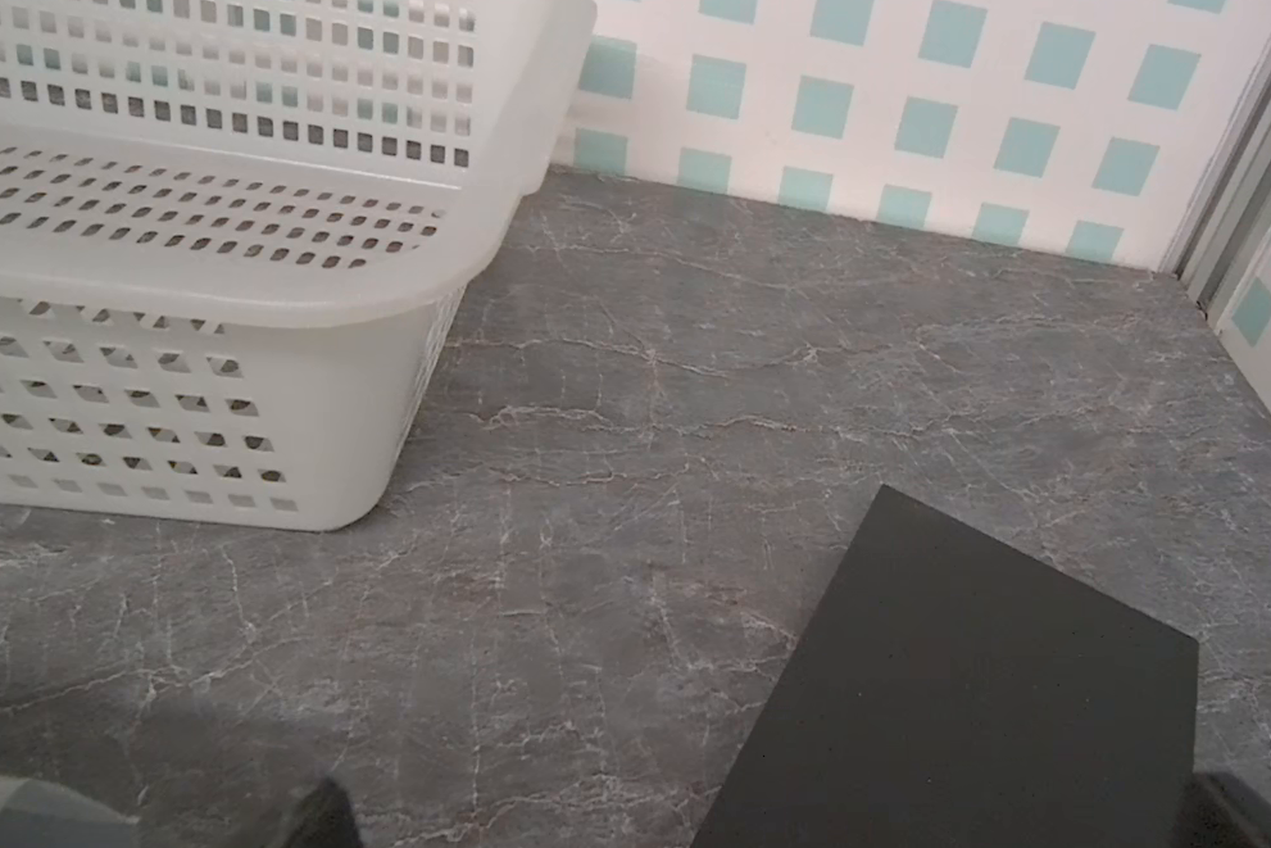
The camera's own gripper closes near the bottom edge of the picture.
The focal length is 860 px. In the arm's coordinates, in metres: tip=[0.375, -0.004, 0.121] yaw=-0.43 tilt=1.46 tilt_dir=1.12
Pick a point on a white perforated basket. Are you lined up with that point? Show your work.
White perforated basket: pixel (354, 305)
Going straight down, the gripper lands: below the picture
Offset right in the picture ≈ -0.077 m
Offset up in the picture ≈ 0.093 m
Picture right, in the arm's axes = (cos(yaw), sin(yaw)) = (cos(-0.43), sin(-0.43)) = (0.909, -0.417)
Picture up, in the arm's axes = (-sin(yaw), cos(yaw)) = (0.417, 0.909)
Move = offset right × picture right + offset up × picture up = -0.077 × (0.909, -0.417) + 0.093 × (0.417, 0.909) = (-0.031, 0.117) m
New position = tip + move = (0.375, -0.004) + (-0.031, 0.117) = (0.344, 0.113) m
Length of the move = √((-0.031)² + 0.117²) = 0.121 m
Lined up (within 0.02 m)? 0.121 ≥ 0.02, so no
